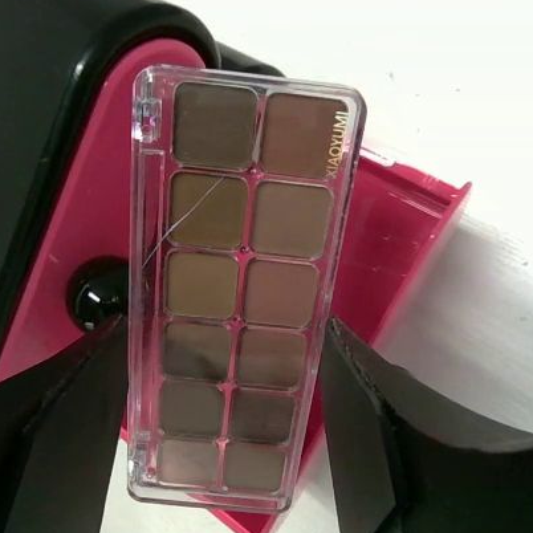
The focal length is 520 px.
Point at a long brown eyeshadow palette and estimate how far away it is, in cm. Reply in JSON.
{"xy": [243, 158], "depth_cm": 11.9}
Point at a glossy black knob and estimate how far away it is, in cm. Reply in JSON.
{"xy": [98, 287], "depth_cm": 17.9}
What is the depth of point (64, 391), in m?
0.091
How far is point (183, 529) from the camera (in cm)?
36.6
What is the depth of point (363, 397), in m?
0.092
